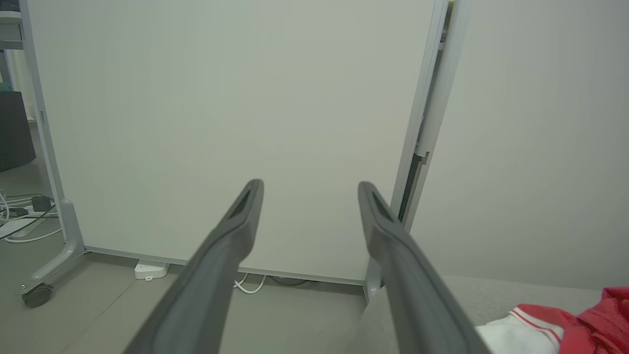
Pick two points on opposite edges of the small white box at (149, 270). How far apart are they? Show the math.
True size ~ 9.9 cm
Opposite edges: (134, 269), (166, 273)
Size in pixels = sqrt((166 - 134)**2 + (273 - 269)**2) = 32 px
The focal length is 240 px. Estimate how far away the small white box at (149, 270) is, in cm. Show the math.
Depth = focal length * true size / size in pixels = 240 * 9.9 / 32 = 74.2 cm
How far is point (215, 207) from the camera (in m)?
0.681
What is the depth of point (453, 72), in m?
0.538
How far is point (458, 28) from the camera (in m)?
0.514
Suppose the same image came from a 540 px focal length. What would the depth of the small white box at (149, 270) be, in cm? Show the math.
Depth = focal length * true size / size in pixels = 540 * 9.9 / 32 = 167.1 cm
